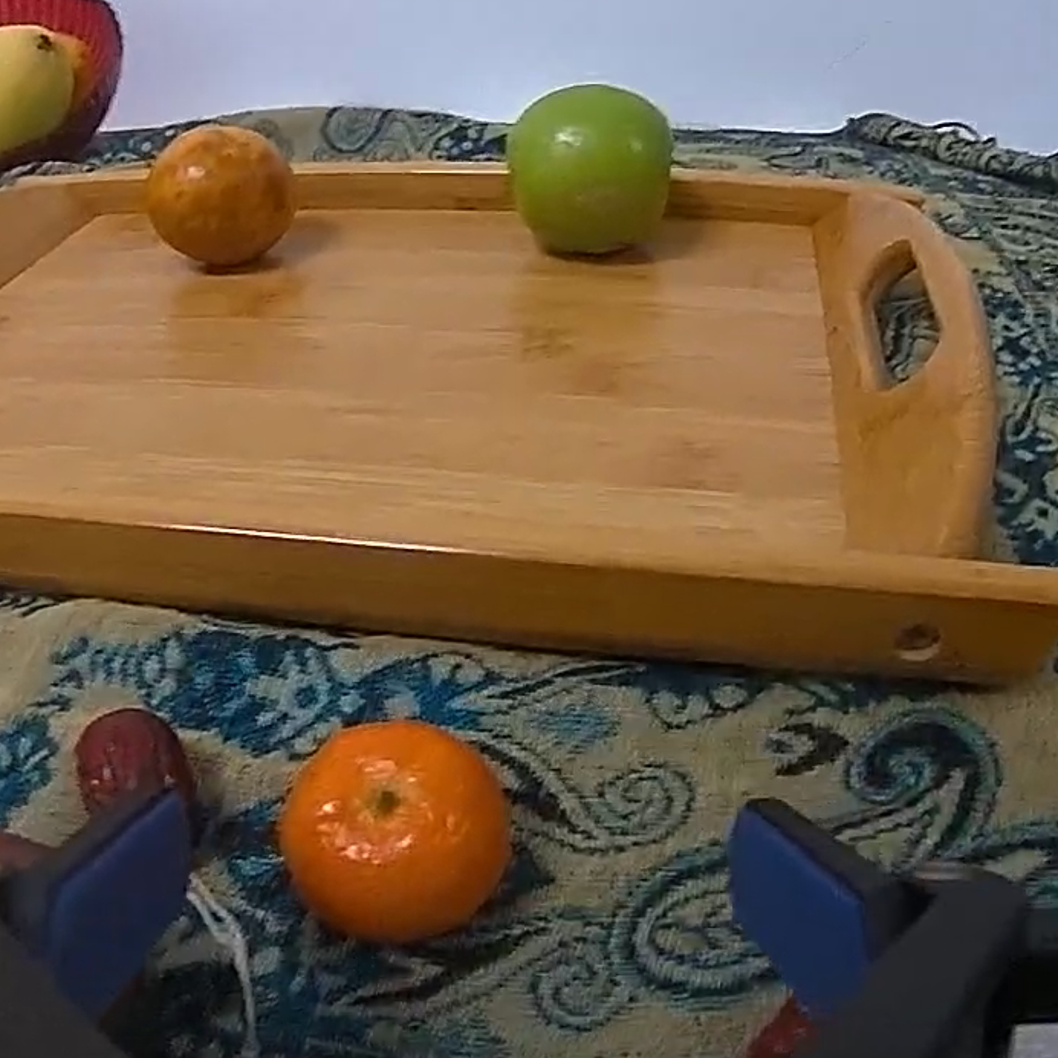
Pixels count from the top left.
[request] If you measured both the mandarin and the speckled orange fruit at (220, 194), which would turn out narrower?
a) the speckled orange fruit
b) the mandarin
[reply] b)
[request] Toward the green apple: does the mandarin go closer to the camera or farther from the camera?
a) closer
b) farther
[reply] b)
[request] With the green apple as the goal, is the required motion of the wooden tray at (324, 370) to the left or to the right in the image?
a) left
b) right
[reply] b)
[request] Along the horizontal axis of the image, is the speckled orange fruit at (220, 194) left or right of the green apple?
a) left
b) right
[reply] a)
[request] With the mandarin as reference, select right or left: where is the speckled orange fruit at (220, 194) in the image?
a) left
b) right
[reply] a)
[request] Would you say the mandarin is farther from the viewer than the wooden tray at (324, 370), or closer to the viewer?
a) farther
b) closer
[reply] b)
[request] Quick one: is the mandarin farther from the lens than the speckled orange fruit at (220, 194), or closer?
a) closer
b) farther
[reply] a)
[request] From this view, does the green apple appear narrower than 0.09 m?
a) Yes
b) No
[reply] a)
